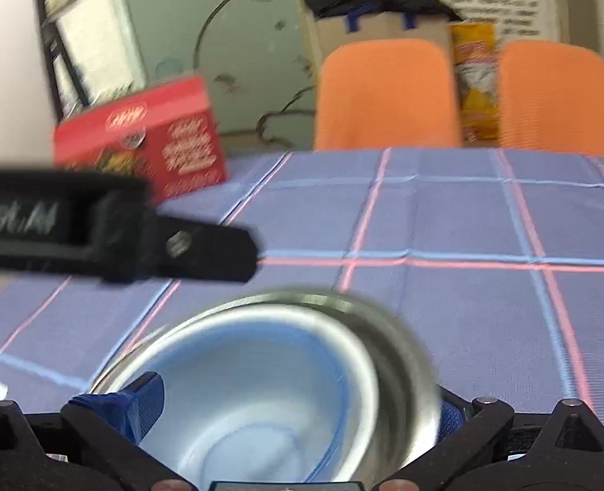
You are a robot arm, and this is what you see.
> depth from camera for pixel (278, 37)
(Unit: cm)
approximately 134.7cm
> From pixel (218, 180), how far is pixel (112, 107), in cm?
approximately 18.3cm
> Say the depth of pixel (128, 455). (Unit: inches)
approximately 2.3in
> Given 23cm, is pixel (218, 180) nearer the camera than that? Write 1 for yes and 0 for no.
0
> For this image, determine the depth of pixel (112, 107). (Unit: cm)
approximately 45.8cm
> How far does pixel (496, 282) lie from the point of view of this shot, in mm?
approximately 256mm
